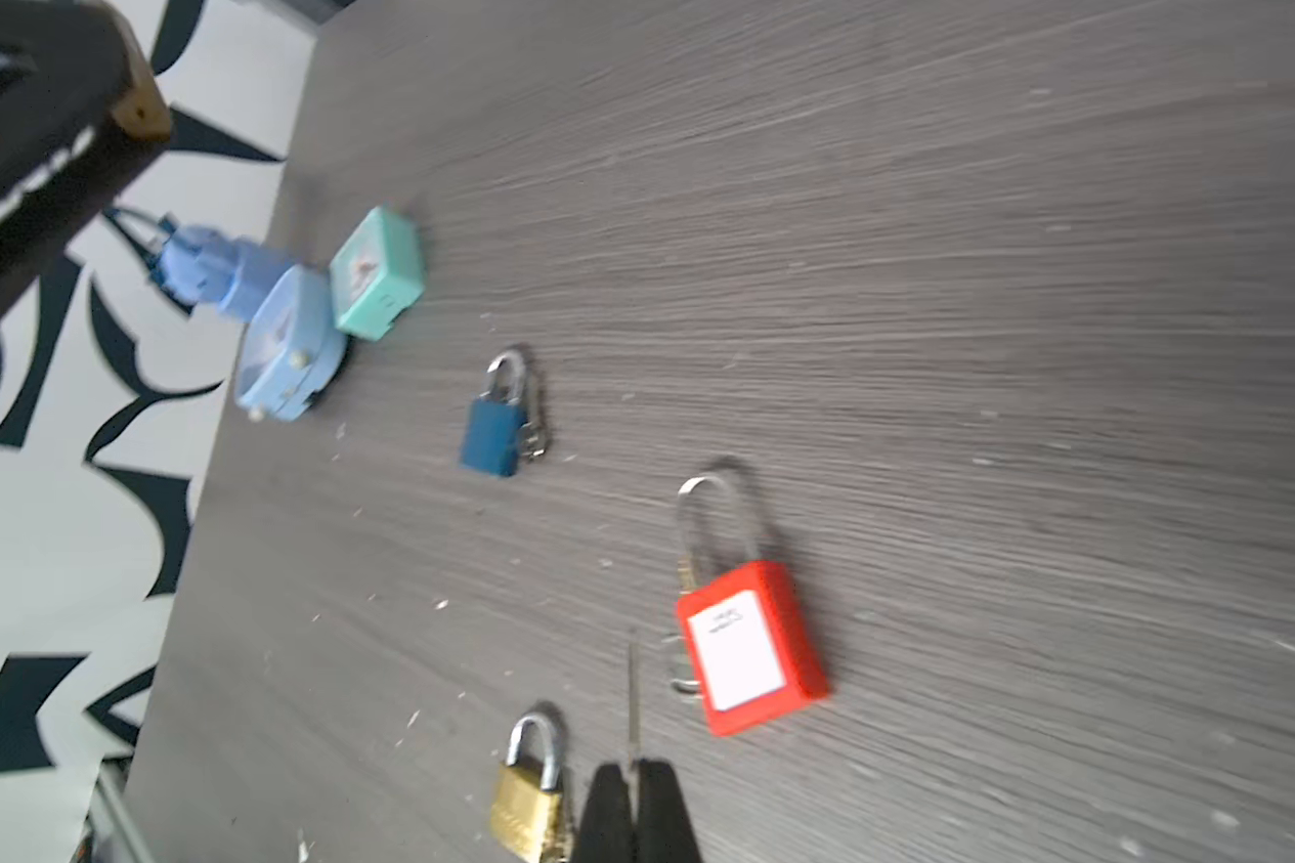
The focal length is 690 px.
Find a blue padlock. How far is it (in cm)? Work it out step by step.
Location: (504, 433)
Edges: (496, 475), (525, 358)
Span in the image = √((525 − 496)² + (475 − 358)²) = 121 px
True span ≈ 5.9 cm
Distance from the camera = focal length × true span ÷ span in the image = 690 × 5.9 ÷ 121 = 33.6 cm
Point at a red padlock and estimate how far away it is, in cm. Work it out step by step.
Location: (742, 624)
Edges: (687, 480), (773, 718)
Span in the image = √((773 − 687)² + (718 − 480)²) = 253 px
True span ≈ 9.3 cm
Distance from the camera = focal length × true span ÷ span in the image = 690 × 9.3 ÷ 253 = 25.4 cm
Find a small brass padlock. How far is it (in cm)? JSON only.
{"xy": [524, 817], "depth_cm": 29.1}
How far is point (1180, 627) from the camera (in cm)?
17.7
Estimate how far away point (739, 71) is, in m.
0.319
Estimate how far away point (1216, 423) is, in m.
0.181
